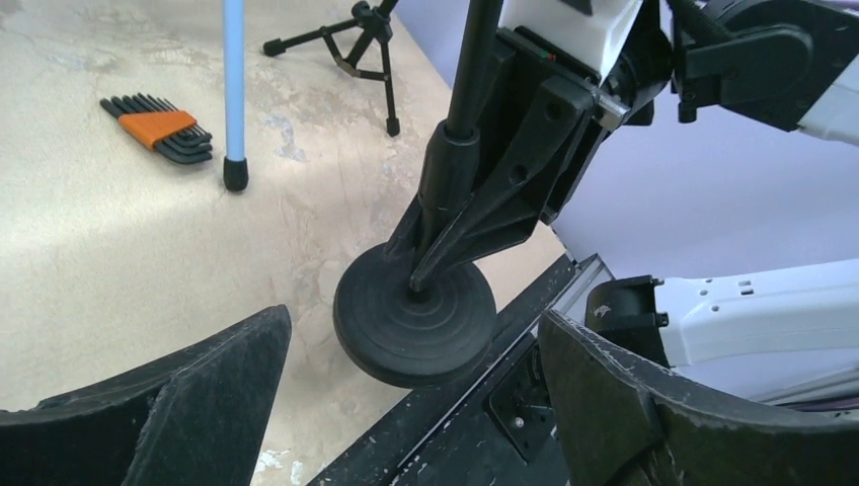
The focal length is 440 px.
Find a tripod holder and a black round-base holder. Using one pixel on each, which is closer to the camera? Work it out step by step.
Tripod holder: pixel (371, 19), depth ≈ 46.8 cm
Black round-base holder: pixel (415, 338), depth ≈ 26.8 cm
Compare the depths: 26.8 < 46.8
Closer: black round-base holder
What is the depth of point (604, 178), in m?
0.651
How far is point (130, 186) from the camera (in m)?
0.309
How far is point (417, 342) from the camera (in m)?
0.267
